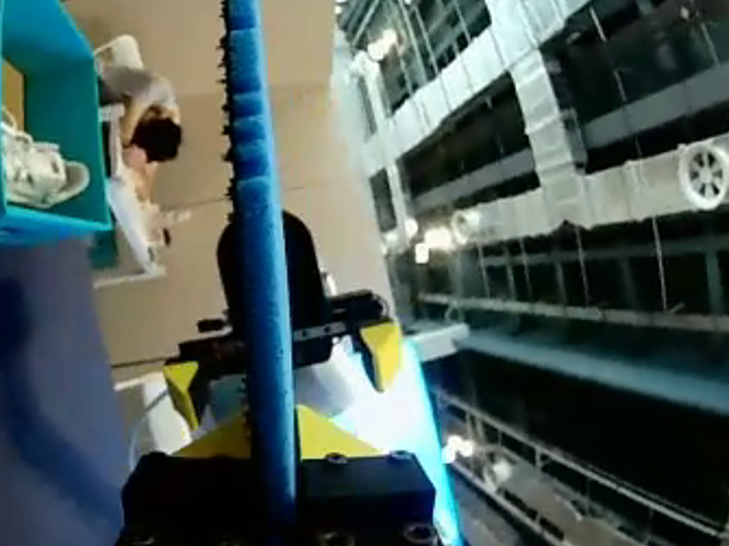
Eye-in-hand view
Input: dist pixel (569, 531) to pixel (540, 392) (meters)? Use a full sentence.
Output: A string stretched from pixel (569, 531) to pixel (540, 392) would measure 2.156 m.
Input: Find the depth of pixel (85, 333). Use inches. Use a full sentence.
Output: The camera sees pixel (85, 333) at a depth of 31.1 in.
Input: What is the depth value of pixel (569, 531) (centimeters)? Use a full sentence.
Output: The distance from the camera to pixel (569, 531) is 533.2 cm.
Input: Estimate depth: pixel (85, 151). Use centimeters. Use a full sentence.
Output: The camera is separated from pixel (85, 151) by 59.1 cm.
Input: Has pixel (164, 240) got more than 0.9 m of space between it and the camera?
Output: yep
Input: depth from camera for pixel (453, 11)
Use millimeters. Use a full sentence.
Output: The distance from the camera to pixel (453, 11) is 5400 mm.
